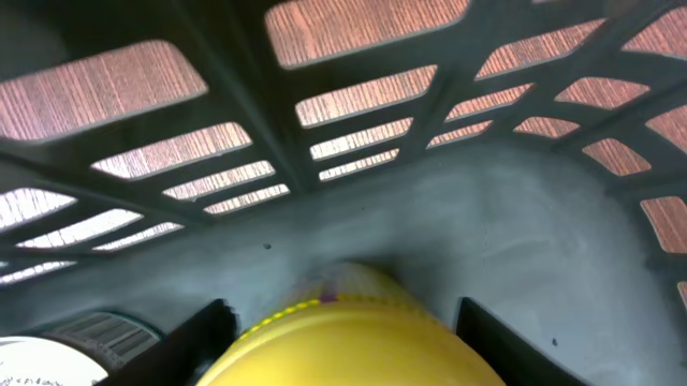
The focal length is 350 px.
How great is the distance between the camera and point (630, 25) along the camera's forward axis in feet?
0.259

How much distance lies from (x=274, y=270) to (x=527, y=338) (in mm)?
102

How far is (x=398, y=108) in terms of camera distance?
104 mm

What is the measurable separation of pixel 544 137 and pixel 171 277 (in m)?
0.150

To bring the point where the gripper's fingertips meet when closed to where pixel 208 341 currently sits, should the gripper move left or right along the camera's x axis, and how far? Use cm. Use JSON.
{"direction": "left", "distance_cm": 3.1}

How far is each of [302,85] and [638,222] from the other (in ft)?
0.423

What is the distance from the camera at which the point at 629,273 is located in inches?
4.98

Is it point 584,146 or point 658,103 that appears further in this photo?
point 584,146

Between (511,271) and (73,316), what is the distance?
16.9 cm

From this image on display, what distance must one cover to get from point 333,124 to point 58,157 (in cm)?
6.4

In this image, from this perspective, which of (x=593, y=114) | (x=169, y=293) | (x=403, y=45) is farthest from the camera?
(x=169, y=293)

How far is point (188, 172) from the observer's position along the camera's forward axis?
94 mm

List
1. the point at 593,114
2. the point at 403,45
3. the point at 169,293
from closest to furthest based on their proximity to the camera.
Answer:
1. the point at 403,45
2. the point at 593,114
3. the point at 169,293

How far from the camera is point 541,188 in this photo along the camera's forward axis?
0.135 metres

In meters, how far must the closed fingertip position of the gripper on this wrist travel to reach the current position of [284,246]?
0.047

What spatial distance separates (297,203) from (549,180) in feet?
0.319

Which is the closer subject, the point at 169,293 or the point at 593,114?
the point at 593,114

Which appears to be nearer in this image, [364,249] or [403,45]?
[403,45]

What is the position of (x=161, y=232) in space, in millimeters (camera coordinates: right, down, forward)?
(-70, 15, 133)

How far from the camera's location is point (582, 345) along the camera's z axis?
0.443 feet

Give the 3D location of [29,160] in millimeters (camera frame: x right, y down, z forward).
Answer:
(-60, -6, 66)

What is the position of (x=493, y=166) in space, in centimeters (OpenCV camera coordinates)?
(5.9, -1.1, 13.7)

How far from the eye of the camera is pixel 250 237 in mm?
133

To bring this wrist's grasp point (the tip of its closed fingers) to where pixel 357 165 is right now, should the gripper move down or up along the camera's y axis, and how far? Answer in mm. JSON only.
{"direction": "up", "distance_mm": 44}

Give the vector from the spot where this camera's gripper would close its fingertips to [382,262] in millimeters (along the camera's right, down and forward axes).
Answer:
(16, -7, 40)

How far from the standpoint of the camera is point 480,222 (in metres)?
0.138

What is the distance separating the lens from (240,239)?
0.133m
